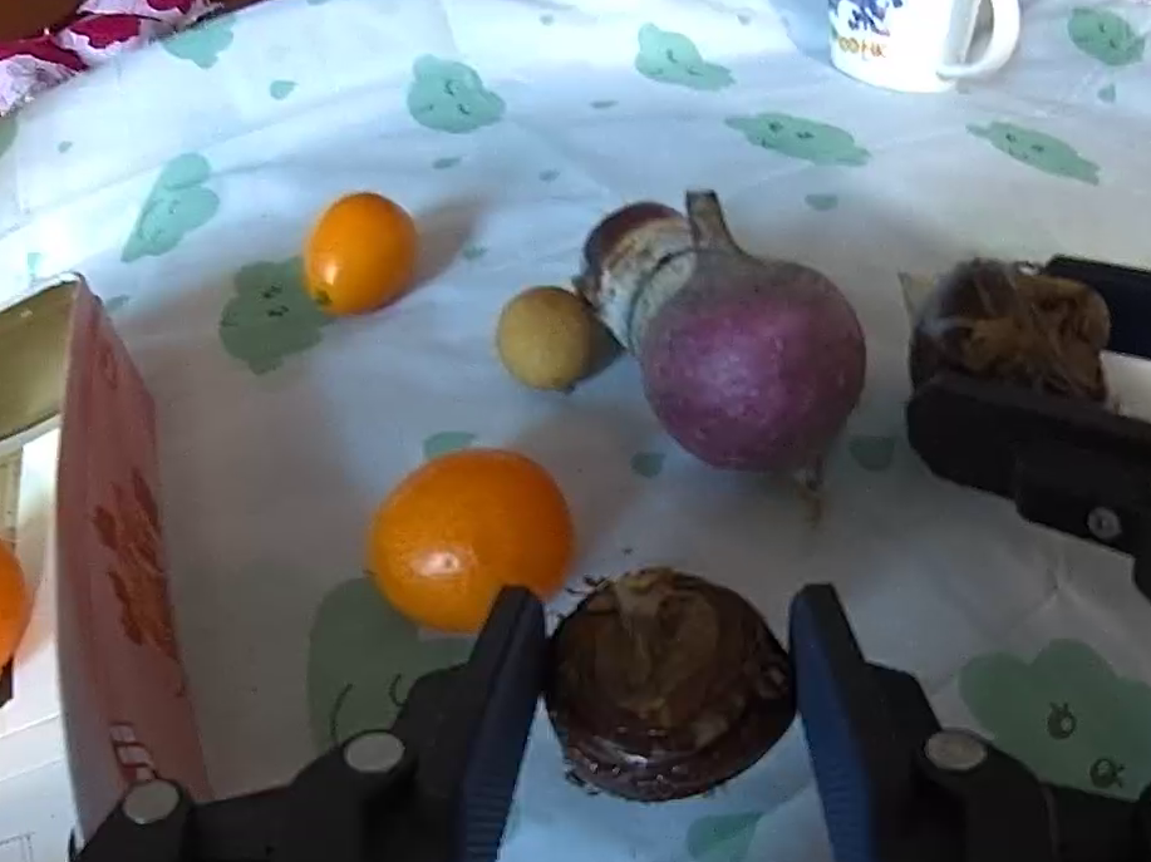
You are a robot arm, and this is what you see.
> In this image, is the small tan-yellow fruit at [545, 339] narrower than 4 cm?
yes
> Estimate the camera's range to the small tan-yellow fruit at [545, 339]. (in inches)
7.5 in, roughly.
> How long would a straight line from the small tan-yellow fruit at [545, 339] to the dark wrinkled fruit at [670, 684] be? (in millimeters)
Roughly 105 mm.
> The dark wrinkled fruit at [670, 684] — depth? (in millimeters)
The dark wrinkled fruit at [670, 684] sits about 107 mm away.
